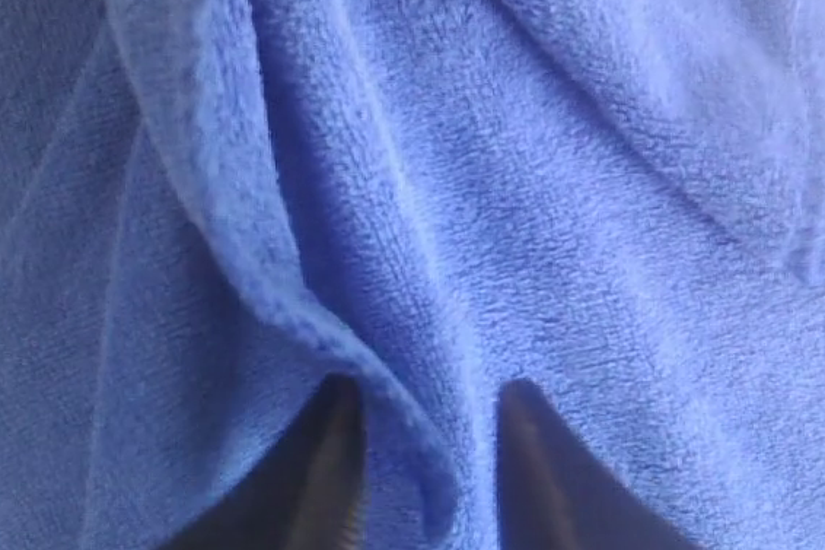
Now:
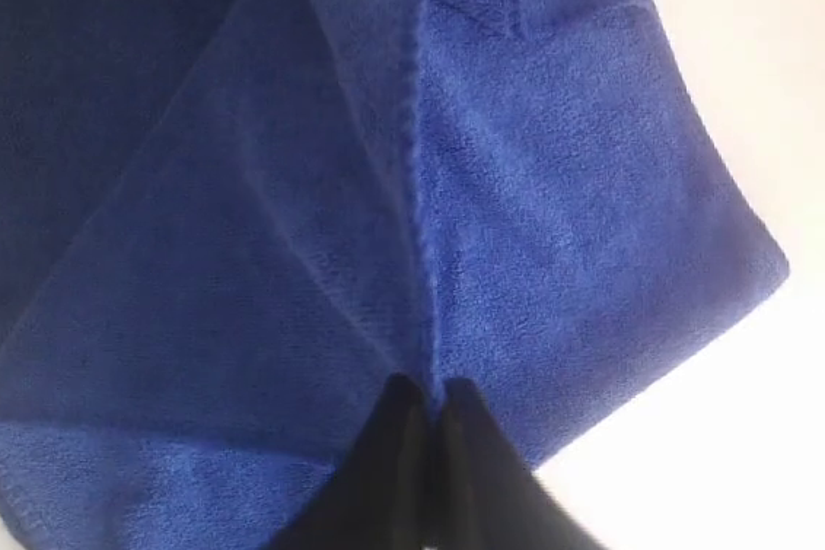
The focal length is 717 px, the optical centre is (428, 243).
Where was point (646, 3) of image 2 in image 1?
out of view
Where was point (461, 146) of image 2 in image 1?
[674, 465]
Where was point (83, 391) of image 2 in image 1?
out of view
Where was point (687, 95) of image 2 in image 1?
out of view
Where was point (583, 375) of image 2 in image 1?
out of view
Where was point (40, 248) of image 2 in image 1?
out of view
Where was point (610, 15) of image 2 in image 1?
out of view
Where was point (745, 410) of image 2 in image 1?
out of view
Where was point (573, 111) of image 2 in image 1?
out of view
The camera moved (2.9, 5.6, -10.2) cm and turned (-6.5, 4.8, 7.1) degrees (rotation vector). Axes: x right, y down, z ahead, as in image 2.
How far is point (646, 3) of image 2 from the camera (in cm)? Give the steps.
In image 1: out of view, so can't triangulate
Depth ≈ 27.6 cm
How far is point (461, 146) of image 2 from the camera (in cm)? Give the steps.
In image 1: (674, 465)
Lens distortion: small
Corrected for the turn = (674, 465) rotated by (6.5, -4.8, -7.1) degrees = (623, 348)
Shift in y = 348 − 146 = 202 px
Pixels from centre = 348 − 243 = 105 px
Depth = (focal length × move down − pixels from centre × move ahead) ÷ shift = (717 × 5.6 − 105 × (-10.2)) ÷ 202 = (4015.2 − (-1071)) ÷ 202 = 5086.2 ÷ 202 = 25.2 cm
